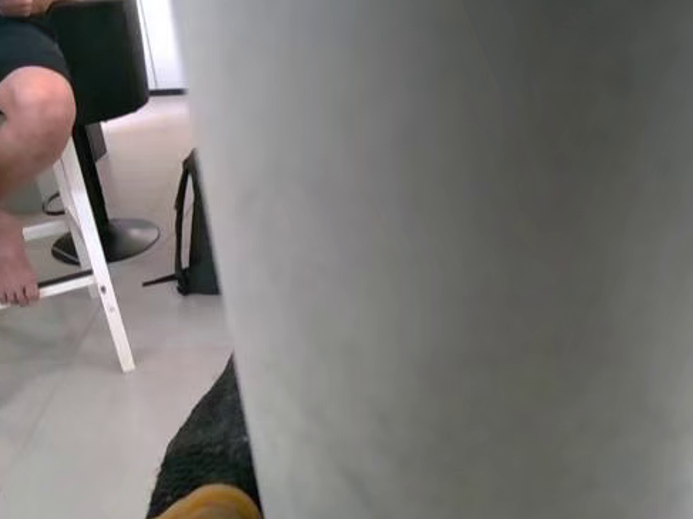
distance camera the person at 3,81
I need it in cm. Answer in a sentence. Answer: It's 106.0 centimeters away.
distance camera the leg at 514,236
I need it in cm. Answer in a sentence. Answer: It's 4.3 centimeters away.
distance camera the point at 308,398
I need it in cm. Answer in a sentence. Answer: It's 5.5 centimeters away.
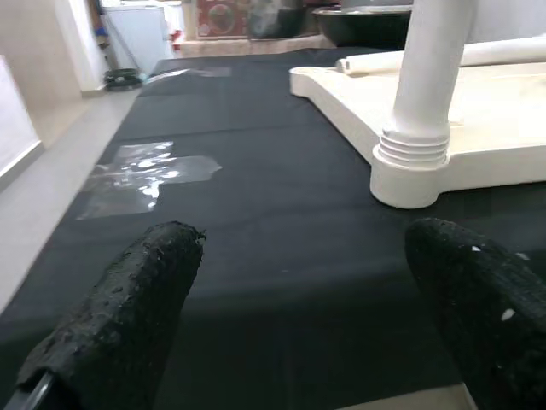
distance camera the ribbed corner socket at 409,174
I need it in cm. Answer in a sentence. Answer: It's 24.4 centimeters away.
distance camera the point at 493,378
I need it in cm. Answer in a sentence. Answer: It's 6.4 centimeters away.
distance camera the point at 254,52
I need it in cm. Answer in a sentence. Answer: It's 117.4 centimeters away.
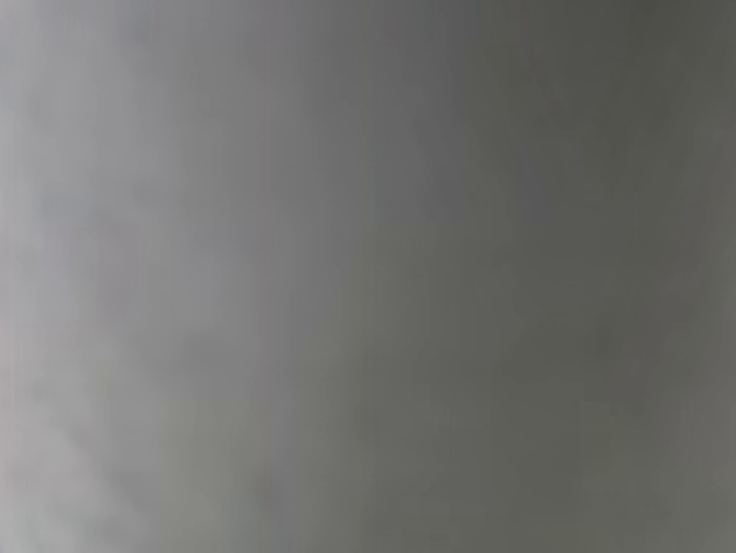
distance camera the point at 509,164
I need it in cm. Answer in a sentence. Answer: It's 4.4 centimeters away.
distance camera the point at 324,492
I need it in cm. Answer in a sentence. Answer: It's 5.2 centimeters away.
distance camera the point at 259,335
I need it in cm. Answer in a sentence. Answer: It's 4.9 centimeters away.
